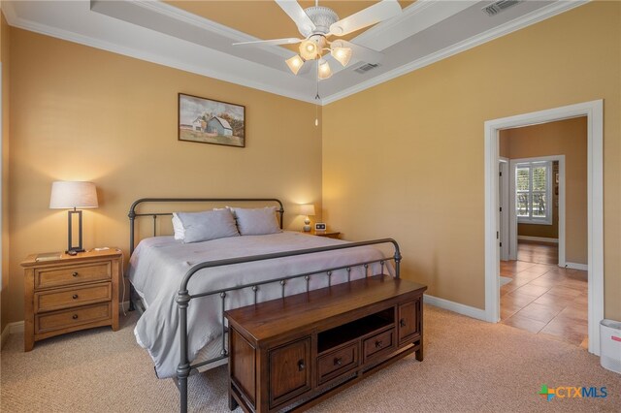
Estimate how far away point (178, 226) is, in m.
3.537
